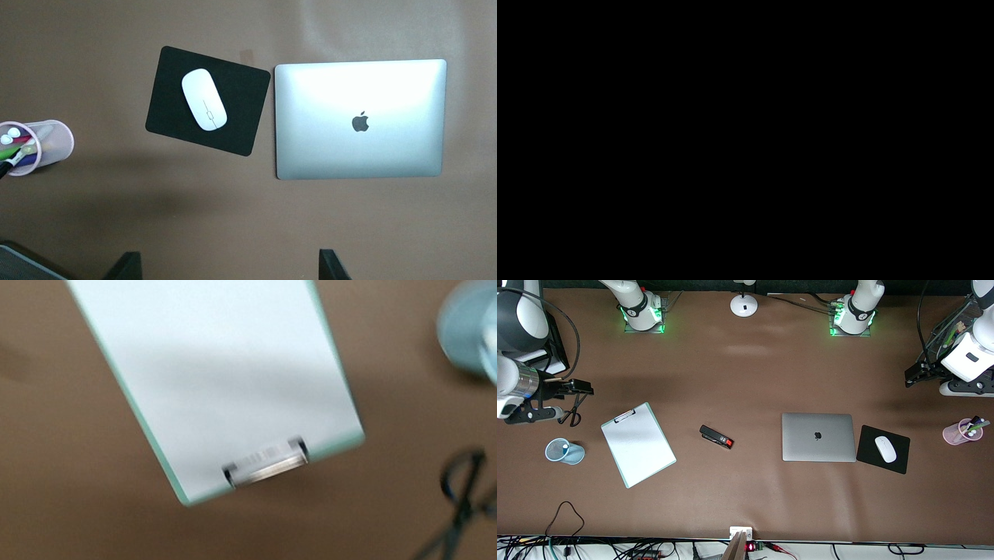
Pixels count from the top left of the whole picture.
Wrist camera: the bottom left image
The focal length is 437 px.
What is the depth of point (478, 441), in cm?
46.3
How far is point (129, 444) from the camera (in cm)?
49.7
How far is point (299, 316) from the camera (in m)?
0.43
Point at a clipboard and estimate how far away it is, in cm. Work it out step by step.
Pixel: (202, 345)
Edges: (111, 369), (318, 294)
Apparent span = √((318 - 111)² + (369 - 294)²) = 220 px
Actual span ≈ 22.5 cm
Depth = focal length × actual span / apparent span = 437 × 22.5 / 220 = 44.7 cm
